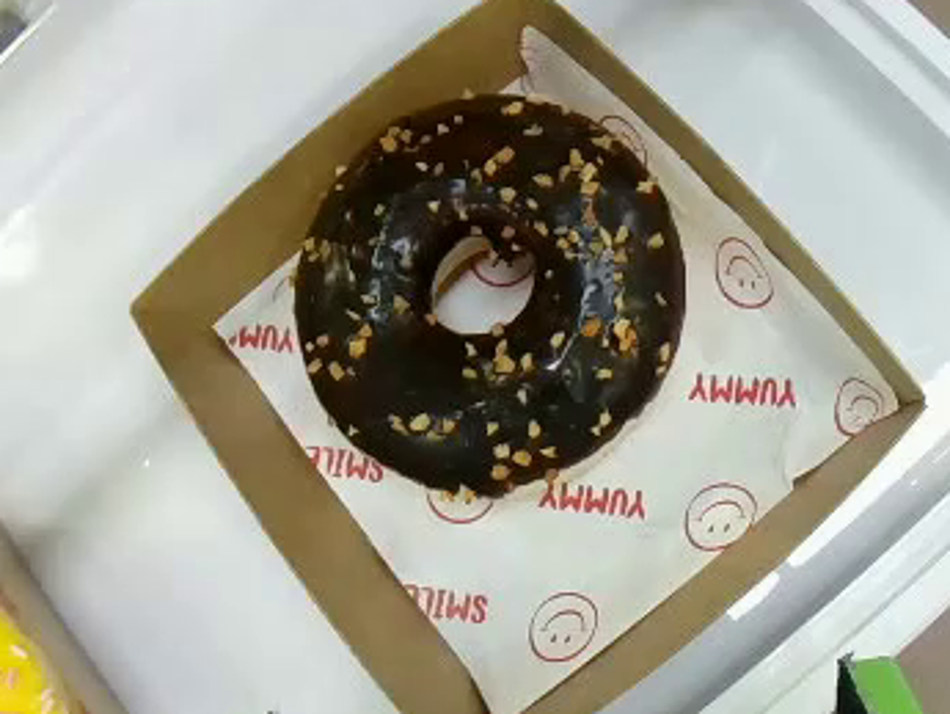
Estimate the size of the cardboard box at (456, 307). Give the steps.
Real span: about 14.8 cm
Opposite edges: (311, 135), (716, 616)
Span in pixels = sqrt((716 - 311)^2 + (616 - 135)^2) = 629 px
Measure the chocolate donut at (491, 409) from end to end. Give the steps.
Real span: about 9.0 cm
Opposite edges: (346, 434), (628, 152)
Span in pixels = sqrt((628 - 346)^2 + (434 - 152)^2) = 399 px
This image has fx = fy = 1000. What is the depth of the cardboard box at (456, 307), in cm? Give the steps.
Distance from the camera = focal length * real span / span in pixels = 1000 * 14.8 / 629 = 23.5 cm
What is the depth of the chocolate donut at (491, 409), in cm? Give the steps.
Distance from the camera = focal length * real span / span in pixels = 1000 * 9.0 / 399 = 22.6 cm
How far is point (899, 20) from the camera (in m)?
0.224
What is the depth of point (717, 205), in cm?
22.9
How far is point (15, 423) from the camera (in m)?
0.271
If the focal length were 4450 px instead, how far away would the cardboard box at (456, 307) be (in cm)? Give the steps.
Distance from the camera = focal length * real span / span in pixels = 4450 * 14.8 / 629 = 104.7 cm
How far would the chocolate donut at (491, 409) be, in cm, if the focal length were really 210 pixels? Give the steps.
Distance from the camera = focal length * real span / span in pixels = 210 * 9.0 / 399 = 4.7 cm
